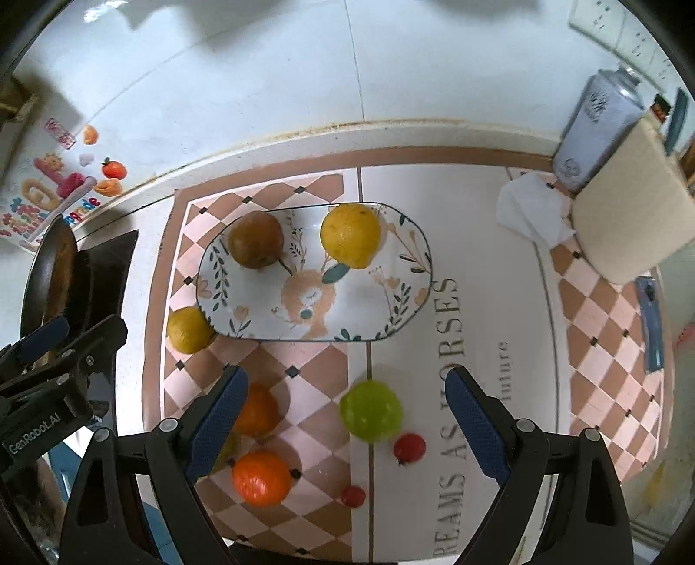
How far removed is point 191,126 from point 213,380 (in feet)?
1.17

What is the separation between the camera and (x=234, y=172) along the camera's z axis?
0.38 meters

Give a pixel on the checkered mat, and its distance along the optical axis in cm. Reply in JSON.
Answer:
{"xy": [304, 357], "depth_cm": 28.7}

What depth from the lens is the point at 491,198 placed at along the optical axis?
309 millimetres

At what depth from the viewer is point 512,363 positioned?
0.25 metres

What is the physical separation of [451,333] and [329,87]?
0.33 m

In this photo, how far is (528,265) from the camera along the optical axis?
27.7 centimetres

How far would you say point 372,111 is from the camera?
302mm

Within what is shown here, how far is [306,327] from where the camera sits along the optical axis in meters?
0.28

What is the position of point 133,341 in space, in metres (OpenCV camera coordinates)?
(-0.343, 0.075, 0.330)

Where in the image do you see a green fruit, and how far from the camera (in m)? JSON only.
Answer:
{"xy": [370, 411], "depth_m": 0.217}

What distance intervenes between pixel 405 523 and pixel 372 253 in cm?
30.8

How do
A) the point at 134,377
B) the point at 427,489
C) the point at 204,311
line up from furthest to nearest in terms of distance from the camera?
1. the point at 134,377
2. the point at 204,311
3. the point at 427,489

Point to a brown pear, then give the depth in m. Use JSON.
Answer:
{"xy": [255, 239], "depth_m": 0.266}

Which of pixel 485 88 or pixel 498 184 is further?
pixel 498 184

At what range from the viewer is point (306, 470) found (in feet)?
0.82

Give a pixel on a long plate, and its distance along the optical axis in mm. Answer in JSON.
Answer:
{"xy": [391, 304], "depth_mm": 278}

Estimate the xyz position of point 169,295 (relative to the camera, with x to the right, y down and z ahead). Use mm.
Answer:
(-262, 0, 340)

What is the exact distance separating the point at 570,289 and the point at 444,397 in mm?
220

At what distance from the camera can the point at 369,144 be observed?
1.143 ft

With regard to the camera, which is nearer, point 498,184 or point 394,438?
point 394,438

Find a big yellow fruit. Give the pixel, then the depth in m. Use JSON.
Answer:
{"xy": [350, 236], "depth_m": 0.257}
